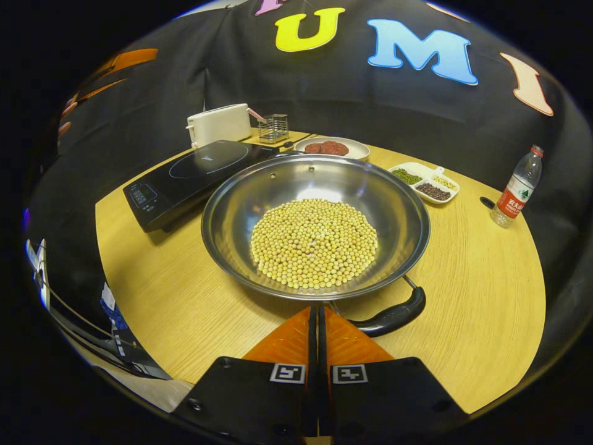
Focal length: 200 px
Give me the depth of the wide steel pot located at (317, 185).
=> 32.0 cm.
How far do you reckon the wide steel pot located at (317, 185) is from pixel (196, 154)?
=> 35.1 cm.
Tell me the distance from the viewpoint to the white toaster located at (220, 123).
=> 54.0 cm.
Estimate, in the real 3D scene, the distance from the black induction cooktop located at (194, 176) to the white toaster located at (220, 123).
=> 32.6 cm.
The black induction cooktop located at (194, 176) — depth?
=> 34.7 cm.
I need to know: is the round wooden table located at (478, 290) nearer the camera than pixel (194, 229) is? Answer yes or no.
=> Yes.
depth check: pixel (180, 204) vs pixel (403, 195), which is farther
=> Pixel (180, 204).
